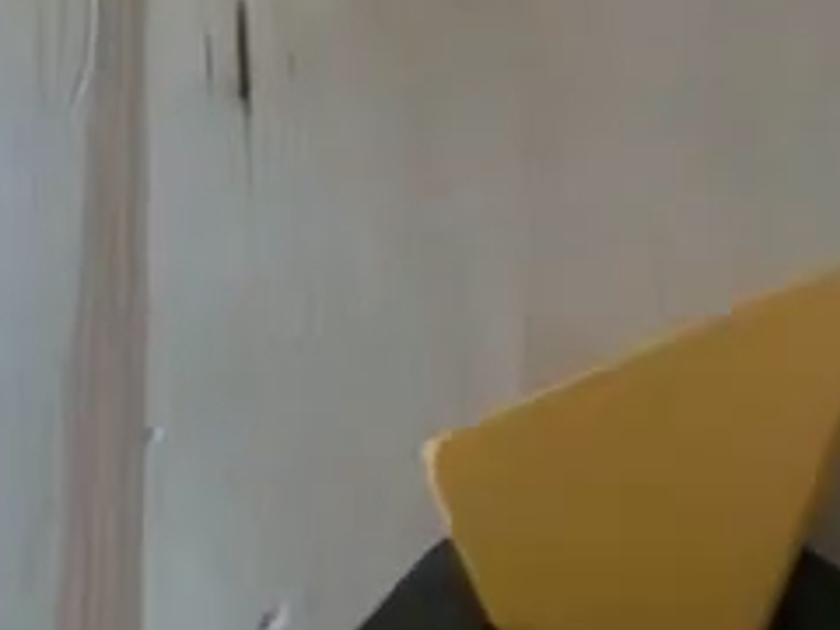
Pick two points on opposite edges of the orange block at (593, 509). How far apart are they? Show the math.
True span ~ 2.8 cm
Endpoints: (433, 444), (783, 587)
Span in pixels = sqrt((783 - 433)**2 + (587 - 444)**2) = 378 px
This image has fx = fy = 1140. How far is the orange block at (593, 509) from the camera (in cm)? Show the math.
Distance = focal length * true span / span in pixels = 1140 * 2.8 / 378 = 8.4 cm
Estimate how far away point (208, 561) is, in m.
0.126
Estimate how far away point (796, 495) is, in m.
0.083
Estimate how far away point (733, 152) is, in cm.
11.5
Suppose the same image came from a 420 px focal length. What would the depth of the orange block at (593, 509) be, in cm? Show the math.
Distance = focal length * true span / span in pixels = 420 * 2.8 / 378 = 3.1 cm
